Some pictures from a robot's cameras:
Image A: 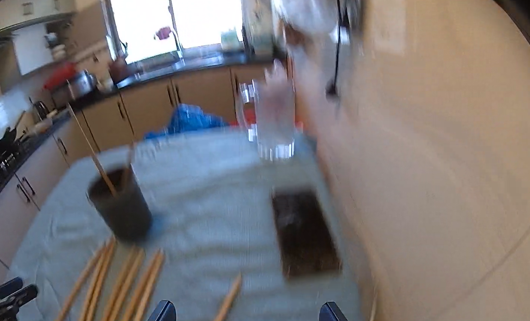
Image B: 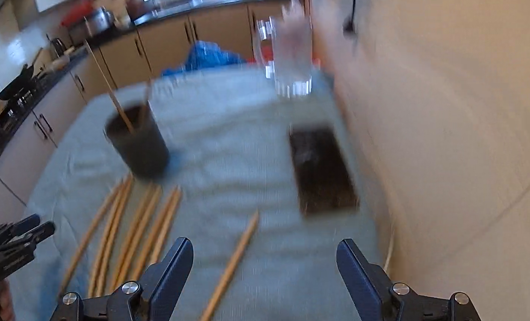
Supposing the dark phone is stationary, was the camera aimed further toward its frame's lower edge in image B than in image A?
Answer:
Yes.
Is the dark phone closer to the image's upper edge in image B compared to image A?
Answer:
Yes.
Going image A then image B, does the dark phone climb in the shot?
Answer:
Yes.
